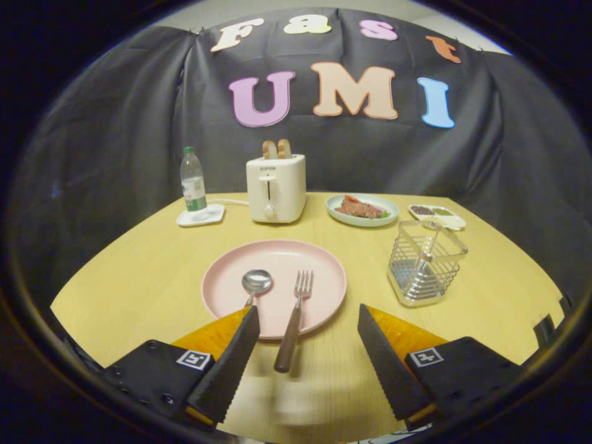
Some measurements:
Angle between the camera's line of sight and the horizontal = 26°
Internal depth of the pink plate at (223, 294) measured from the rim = 2.5 centimetres
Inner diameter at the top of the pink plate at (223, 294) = 19.6 centimetres
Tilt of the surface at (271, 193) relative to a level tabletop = 88°
